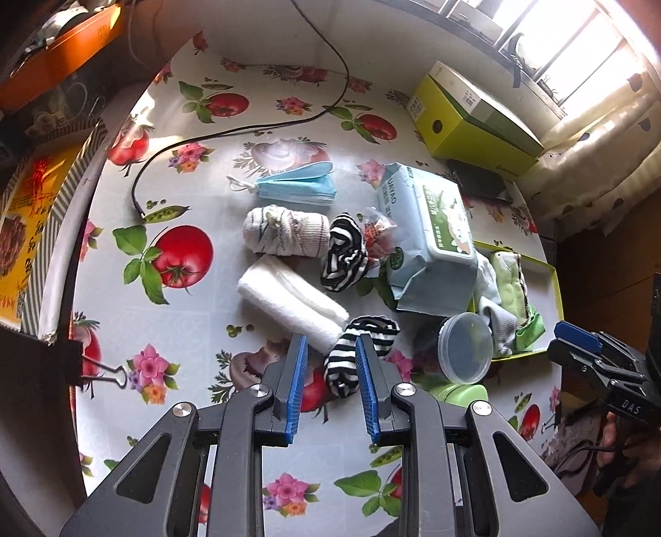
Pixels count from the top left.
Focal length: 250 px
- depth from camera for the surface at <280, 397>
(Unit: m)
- 0.076 metres
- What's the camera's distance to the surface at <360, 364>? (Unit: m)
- 0.104 metres
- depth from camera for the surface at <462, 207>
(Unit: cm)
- 26.1 centimetres
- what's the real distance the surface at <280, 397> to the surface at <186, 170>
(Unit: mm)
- 289 millimetres
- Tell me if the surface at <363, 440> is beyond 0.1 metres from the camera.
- yes
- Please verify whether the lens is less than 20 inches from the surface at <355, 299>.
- yes
